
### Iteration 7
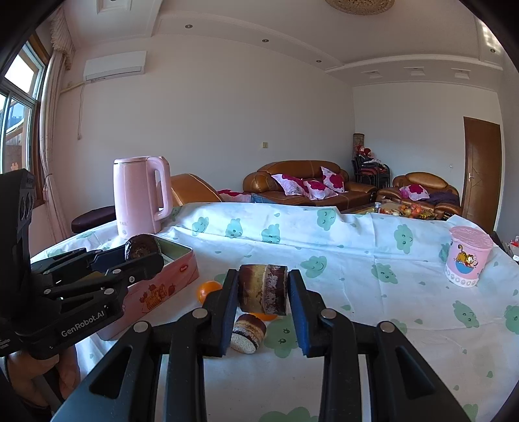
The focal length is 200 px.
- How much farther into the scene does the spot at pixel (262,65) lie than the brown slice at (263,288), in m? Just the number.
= 2.28

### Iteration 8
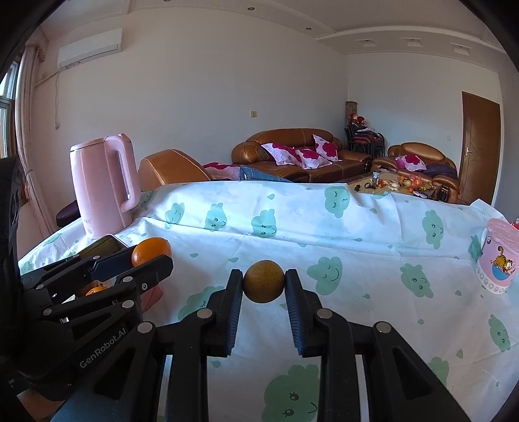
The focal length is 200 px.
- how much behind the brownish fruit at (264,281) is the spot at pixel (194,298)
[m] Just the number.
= 0.10
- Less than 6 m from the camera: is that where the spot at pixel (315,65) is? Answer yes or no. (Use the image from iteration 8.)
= yes
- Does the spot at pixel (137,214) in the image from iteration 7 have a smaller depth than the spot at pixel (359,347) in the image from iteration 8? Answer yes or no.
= no
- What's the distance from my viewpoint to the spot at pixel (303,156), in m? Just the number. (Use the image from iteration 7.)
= 3.18
